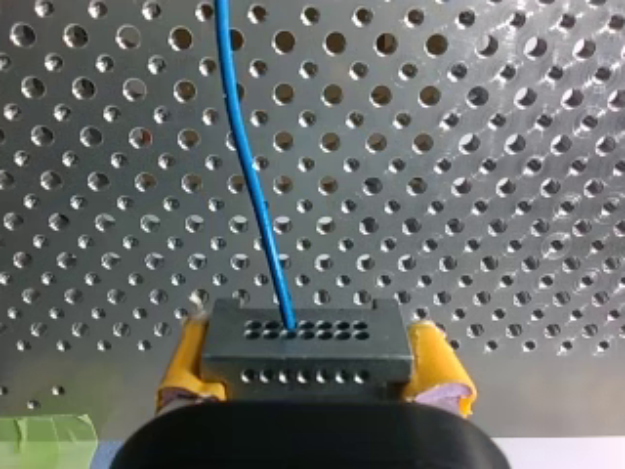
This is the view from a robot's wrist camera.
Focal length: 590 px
The scene depth at the connector at (303, 350) is 4.5 inches.
The distance from the camera to the perforated table at (522, 196) is 10.6 inches.
Relative to the camera, the spot at pixel (459, 73) is deeper than the spot at pixel (254, 405) by 6.4 inches.
The spot at pixel (375, 200) has a depth from the camera of 10.5 inches.
Between the spot at pixel (286, 153) and the spot at pixel (456, 370), the one more in the foreground is the spot at pixel (456, 370).
The distance from the camera to the spot at pixel (90, 215) is 10.4 inches.
The straight-line distance between the spot at pixel (286, 153) and the spot at pixel (90, 215) is 3.7 inches.
The depth of the spot at pixel (391, 311) is 5.0 inches.
